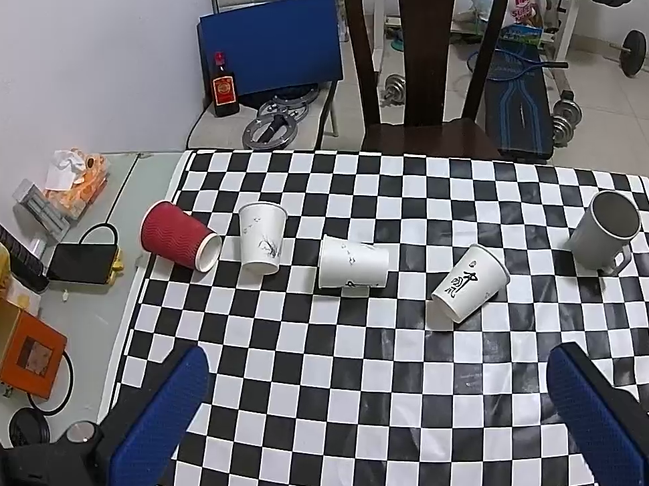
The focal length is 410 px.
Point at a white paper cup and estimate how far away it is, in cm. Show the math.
Location: (261, 237)
Edges: (262, 202), (262, 275)
Apparent size = 275 − 202 = 73 px
Physical size ≈ 10.3 cm
Distance = focal length × physical size ÷ apparent size = 410 × 10.3 ÷ 73 = 57.8 cm
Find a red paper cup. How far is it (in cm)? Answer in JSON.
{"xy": [180, 235], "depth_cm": 53.8}
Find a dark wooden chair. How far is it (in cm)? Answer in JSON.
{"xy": [426, 53], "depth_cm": 103.7}
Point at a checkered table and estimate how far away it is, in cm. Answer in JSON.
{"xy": [372, 406], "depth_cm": 47.2}
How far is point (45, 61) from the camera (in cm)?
53.0
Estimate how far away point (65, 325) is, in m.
0.524
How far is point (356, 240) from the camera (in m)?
0.548
